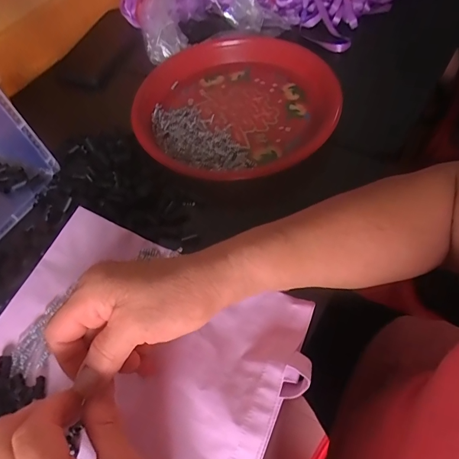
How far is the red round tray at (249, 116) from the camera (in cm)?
46.0
